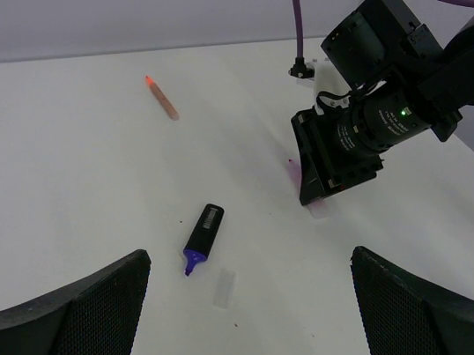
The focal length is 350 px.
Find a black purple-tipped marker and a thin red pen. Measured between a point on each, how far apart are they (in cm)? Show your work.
Black purple-tipped marker: at (205, 235), depth ≈ 38.8 cm
Thin red pen: at (162, 98), depth ≈ 52.6 cm
Difference across the image ≈ 21.8 cm
Depth difference = 52.6 - 38.8 = 13.8 cm
Distance = sqrt(difference across the image^2 + depth difference^2) = sqrt(21.8^2 + 13.8^2) = 25.8 cm
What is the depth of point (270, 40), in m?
0.75
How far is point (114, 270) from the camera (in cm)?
11.5
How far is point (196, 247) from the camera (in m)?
0.38
